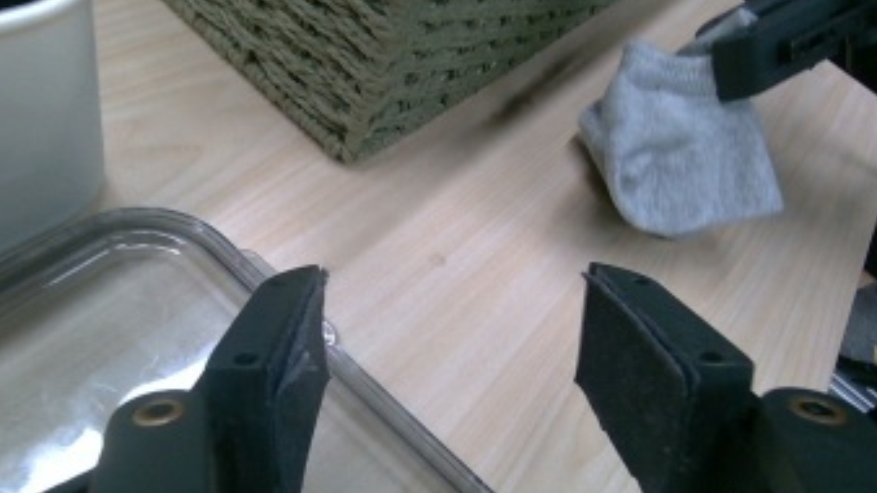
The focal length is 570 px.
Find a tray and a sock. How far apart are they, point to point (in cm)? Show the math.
Tray: at (81, 325), depth ≈ 15.4 cm
Sock: at (675, 146), depth ≈ 21.2 cm
Difference in the image plane ≈ 20.2 cm
Depth difference = 21.2 - 15.4 = 5.8 cm
Total distance = √(difference in the image plane² + depth difference²) = √(20.2² + 5.8²) = 21.0 cm
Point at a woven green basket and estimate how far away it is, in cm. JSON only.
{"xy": [367, 42], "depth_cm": 17.3}
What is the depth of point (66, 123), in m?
0.14
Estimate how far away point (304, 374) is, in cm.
8.5
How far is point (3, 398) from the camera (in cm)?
13.9
